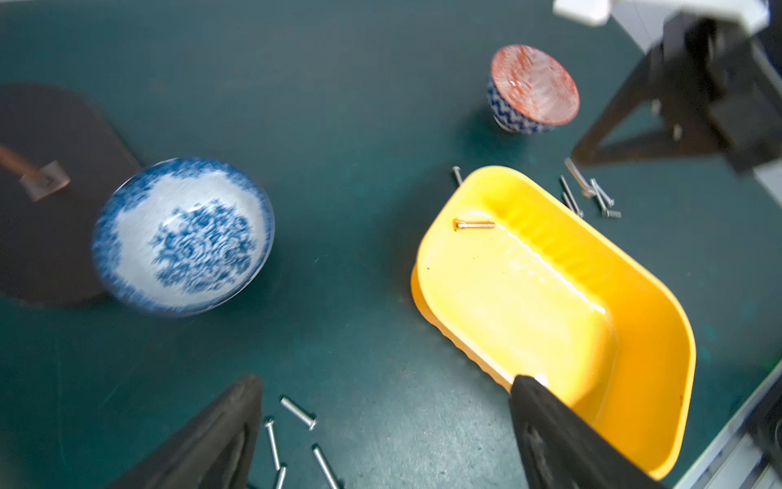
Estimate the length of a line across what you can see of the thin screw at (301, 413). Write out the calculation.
Physical size ≈ 3.4 cm
Edge pixels: (282, 396), (314, 425)
Apparent size = √((314 - 282)² + (425 - 396)²) = 43 px
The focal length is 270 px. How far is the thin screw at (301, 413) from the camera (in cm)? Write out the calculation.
Depth = focal length × physical size / apparent size = 270 × 3.4 / 43 = 21.3 cm
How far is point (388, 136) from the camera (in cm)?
33.4
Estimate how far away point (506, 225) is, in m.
0.316
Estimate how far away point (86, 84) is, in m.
0.280
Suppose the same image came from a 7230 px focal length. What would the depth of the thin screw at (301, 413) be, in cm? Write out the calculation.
Depth = focal length × physical size / apparent size = 7230 × 3.4 / 43 = 571.7 cm
